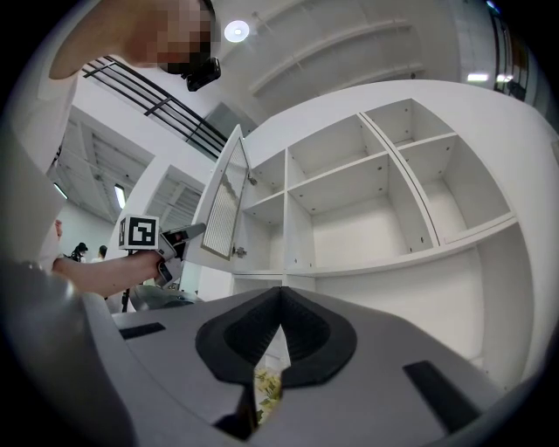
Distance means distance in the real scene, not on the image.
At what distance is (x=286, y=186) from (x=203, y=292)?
1314 millimetres

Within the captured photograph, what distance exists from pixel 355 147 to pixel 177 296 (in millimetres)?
1310

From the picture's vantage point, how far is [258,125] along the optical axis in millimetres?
3225

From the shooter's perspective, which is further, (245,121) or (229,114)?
(229,114)

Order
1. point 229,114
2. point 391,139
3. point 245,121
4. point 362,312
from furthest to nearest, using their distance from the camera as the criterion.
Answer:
point 229,114, point 245,121, point 391,139, point 362,312

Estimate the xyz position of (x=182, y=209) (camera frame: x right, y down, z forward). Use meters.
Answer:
(-2.086, -0.275, 2.436)

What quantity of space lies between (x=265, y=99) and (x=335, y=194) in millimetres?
4918

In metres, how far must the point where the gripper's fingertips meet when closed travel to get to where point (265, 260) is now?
0.65

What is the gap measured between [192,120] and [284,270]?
2827 millimetres

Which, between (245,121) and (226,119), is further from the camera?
(226,119)

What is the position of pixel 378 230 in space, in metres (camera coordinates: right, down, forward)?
(0.398, 0.033, 0.466)

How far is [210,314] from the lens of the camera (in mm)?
61

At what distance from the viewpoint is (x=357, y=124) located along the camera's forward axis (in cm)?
49.7

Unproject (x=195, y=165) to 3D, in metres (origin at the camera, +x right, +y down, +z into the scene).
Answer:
(-1.148, -0.759, 1.512)

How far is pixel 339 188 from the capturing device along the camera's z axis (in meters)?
0.49

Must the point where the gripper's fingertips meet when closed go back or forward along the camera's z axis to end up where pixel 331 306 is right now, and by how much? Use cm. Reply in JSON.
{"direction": "back", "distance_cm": 3.3}

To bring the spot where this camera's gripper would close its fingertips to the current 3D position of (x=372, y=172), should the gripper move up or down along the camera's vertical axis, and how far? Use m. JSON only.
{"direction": "up", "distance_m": 0.229}

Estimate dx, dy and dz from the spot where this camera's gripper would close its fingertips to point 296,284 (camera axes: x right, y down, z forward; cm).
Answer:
(5.9, 15.3, 30.5)

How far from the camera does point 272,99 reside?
341.7 cm

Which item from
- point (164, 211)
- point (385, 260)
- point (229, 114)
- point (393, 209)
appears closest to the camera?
point (385, 260)

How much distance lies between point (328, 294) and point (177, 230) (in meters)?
0.57

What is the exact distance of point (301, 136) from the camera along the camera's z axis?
1.11m

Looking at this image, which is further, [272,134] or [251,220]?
[272,134]

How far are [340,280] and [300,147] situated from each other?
26.77 inches

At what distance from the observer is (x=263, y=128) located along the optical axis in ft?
6.25

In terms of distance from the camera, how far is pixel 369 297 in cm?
39.9

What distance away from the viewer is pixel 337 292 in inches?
18.75
